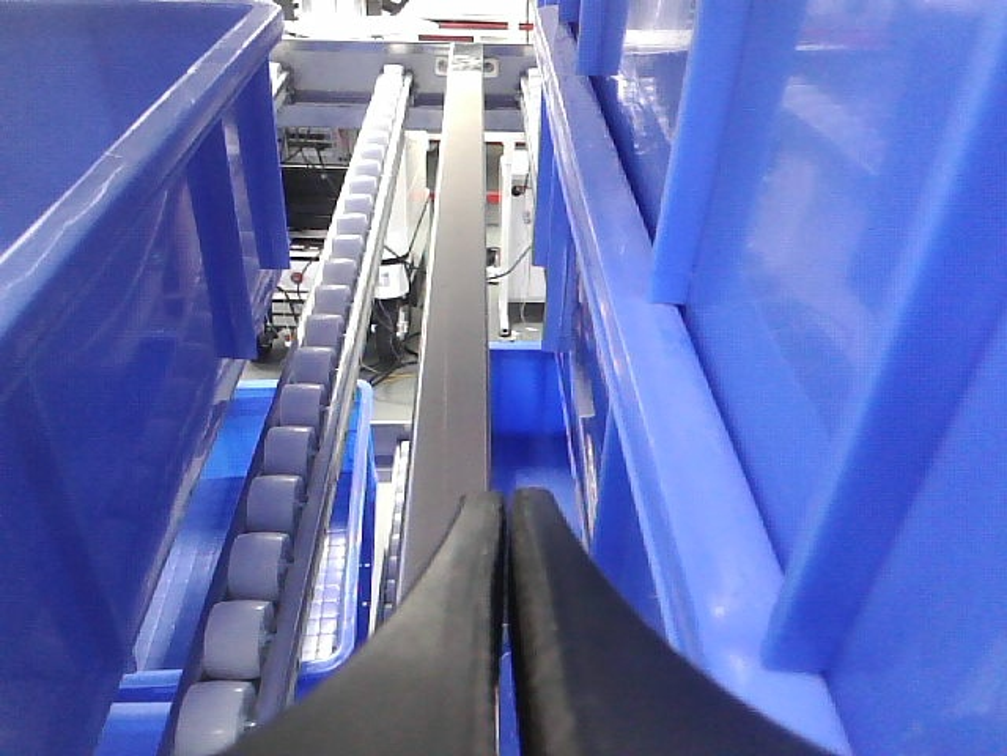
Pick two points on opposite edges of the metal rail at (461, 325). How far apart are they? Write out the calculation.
Physical size ≈ 3.9 cm
Opposite edges: (423, 322), (487, 328)
Size in the image = √((487 - 423)² + (328 - 322)²) = 64 px
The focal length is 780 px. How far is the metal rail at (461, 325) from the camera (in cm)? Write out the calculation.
Depth = focal length · physical size / size in the image = 780 · 3.9 / 64 = 47.5 cm
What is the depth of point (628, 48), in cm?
30.3
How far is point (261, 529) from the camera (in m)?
0.367
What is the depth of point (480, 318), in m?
0.470
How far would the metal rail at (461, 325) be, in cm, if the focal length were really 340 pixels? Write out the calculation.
Depth = focal length · physical size / size in the image = 340 · 3.9 / 64 = 20.7 cm
